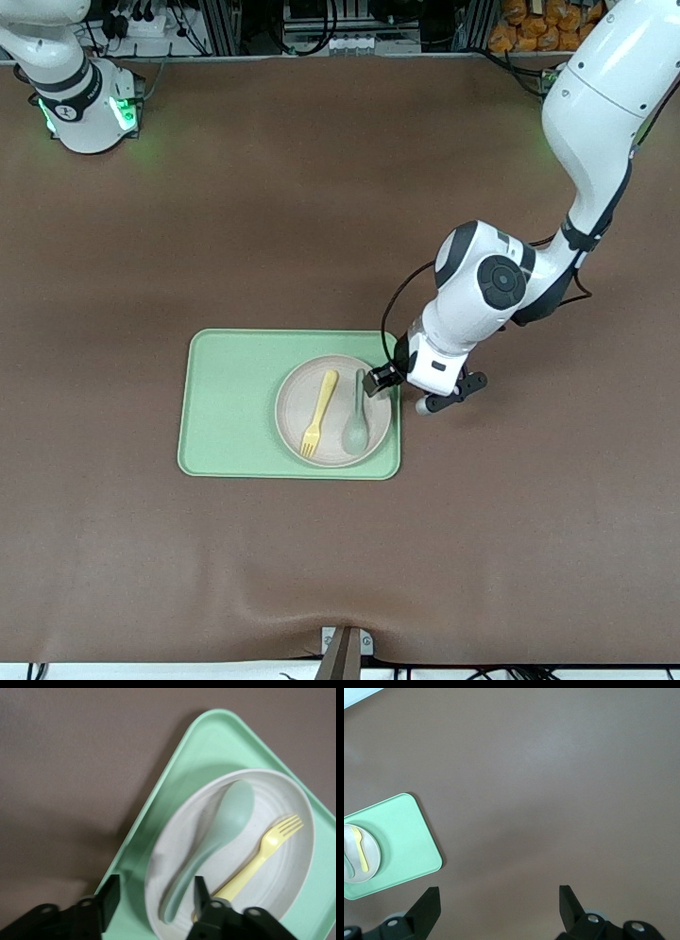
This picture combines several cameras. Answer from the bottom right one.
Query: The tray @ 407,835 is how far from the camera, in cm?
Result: Approximately 64.0 centimetres.
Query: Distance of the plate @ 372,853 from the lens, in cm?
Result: Approximately 65.9 centimetres.
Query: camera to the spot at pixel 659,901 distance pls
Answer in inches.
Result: Approximately 24.5 inches.
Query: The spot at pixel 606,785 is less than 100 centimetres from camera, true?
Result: Yep.
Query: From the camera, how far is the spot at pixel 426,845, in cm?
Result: Approximately 64.1 centimetres.
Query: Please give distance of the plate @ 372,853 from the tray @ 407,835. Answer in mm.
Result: Approximately 141 millimetres.
